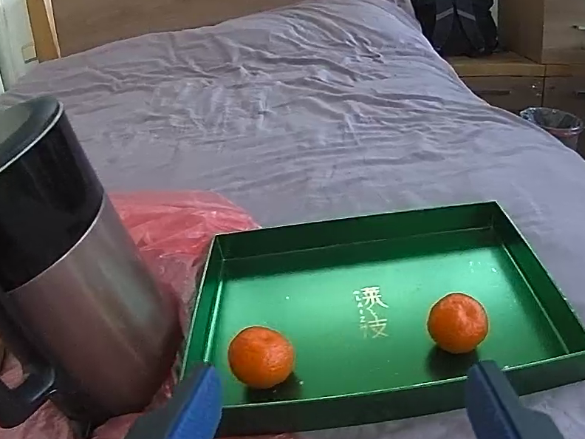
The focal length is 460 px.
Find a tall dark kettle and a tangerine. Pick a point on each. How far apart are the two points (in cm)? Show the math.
Tall dark kettle: pixel (14, 208), depth ≈ 21.0 cm
Tangerine: pixel (457, 321), depth ≈ 31.8 cm
Offset across the image ≈ 28.1 cm
Depth offset = 31.8 - 21.0 = 10.8 cm
Straight-line distance = √(offset across the image² + depth offset²) = √(28.1² + 10.8²) = 30.1 cm
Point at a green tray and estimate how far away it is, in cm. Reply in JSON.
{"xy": [350, 288], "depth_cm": 41.2}
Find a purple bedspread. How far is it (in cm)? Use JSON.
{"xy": [321, 108], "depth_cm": 82.1}
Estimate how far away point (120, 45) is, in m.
1.346
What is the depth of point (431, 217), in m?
0.459
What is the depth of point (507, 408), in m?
0.090
